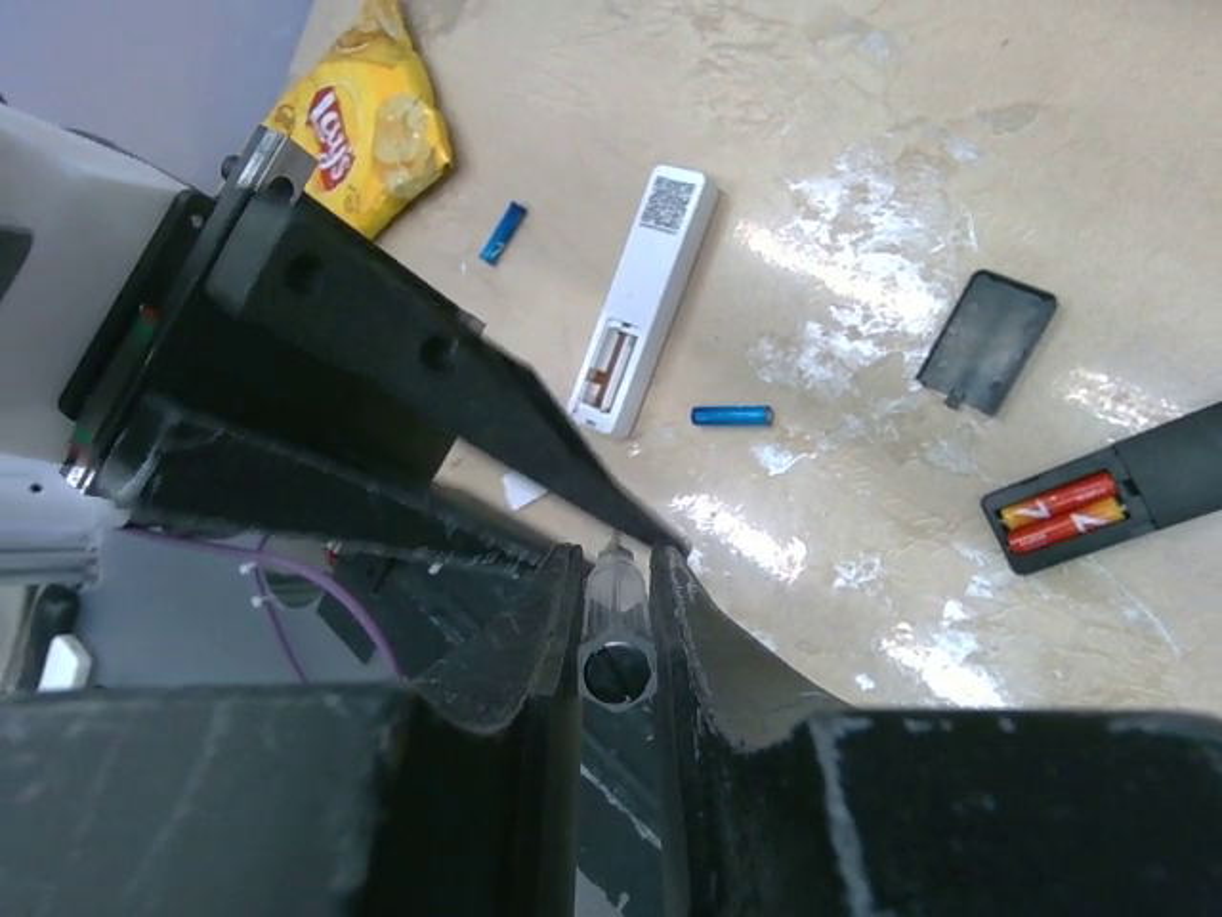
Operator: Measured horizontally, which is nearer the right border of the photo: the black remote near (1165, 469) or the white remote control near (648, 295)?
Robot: the black remote
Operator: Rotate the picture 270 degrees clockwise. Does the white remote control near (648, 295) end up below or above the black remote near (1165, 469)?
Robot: below
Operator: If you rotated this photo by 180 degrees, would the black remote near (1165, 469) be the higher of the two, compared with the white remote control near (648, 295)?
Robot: yes
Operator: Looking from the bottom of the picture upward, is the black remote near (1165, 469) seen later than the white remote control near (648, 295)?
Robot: no
